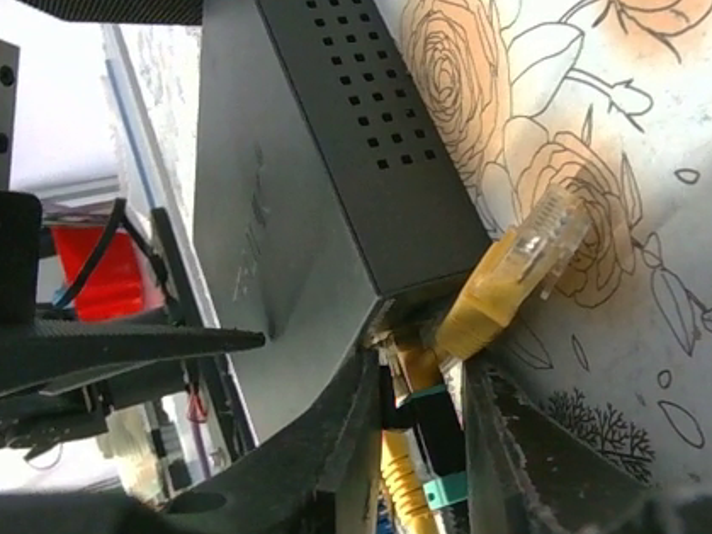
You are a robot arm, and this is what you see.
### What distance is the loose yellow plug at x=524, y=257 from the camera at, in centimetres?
11.1 cm

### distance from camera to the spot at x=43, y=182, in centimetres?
83.0 cm

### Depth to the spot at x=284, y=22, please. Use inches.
5.9 in

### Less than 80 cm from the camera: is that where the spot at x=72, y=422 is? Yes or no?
yes

